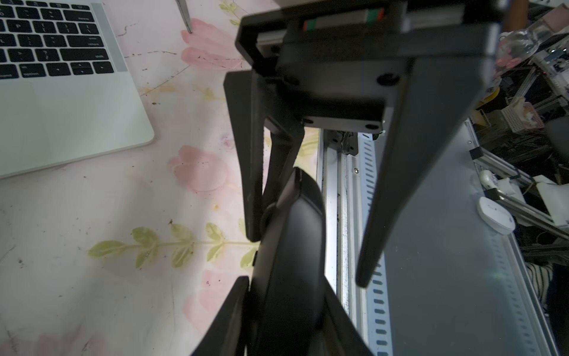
What depth does the camera see the laptop at, in m? No need to be exact.
0.21 m.

How should the TCP move vertically in its camera image, up or down, to point straight at the laptop?
Up.

which way to nudge the arm for the laptop, left or right
Left.

